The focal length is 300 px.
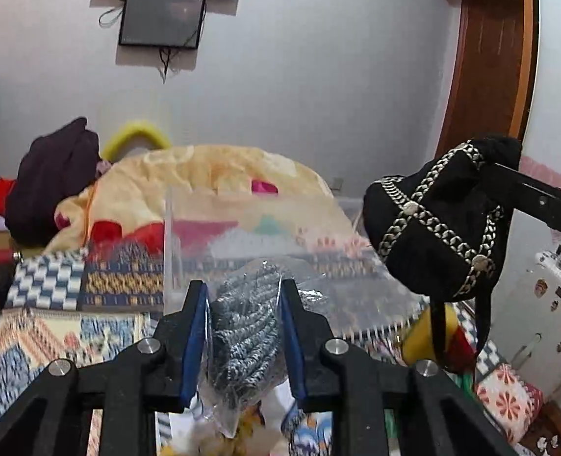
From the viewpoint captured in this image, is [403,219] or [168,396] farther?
[403,219]

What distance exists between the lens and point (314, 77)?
1.59m

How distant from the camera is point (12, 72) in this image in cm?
91.1

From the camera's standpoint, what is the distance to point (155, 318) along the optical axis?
24.7 centimetres

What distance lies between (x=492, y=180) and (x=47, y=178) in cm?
88.0

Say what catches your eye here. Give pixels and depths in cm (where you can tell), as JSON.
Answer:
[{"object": "pouch", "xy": [440, 225], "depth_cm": 13.5}, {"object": "patterned bedspread", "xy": [67, 338], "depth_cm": 19.7}, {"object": "bagged metal scourer", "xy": [246, 338], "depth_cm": 10.7}, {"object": "yellow sponge", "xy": [425, 333]}, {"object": "clear plastic bin", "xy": [211, 241]}]

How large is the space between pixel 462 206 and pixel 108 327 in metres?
0.28

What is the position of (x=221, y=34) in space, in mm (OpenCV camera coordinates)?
(-275, -988, 1291)

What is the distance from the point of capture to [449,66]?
188.1cm

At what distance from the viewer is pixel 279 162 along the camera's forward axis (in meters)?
0.94

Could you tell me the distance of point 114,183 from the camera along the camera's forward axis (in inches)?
27.86

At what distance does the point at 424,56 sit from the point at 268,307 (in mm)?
2386

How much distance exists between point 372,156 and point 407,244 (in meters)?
2.06

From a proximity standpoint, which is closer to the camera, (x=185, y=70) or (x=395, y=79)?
(x=185, y=70)

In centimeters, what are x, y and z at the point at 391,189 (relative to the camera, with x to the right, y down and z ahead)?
(6.3, -2.1, 16.1)

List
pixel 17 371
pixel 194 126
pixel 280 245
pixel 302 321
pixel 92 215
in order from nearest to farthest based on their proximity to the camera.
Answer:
1. pixel 302 321
2. pixel 17 371
3. pixel 280 245
4. pixel 92 215
5. pixel 194 126

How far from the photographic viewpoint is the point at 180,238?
1.103 ft

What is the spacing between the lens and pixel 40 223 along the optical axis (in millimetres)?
590
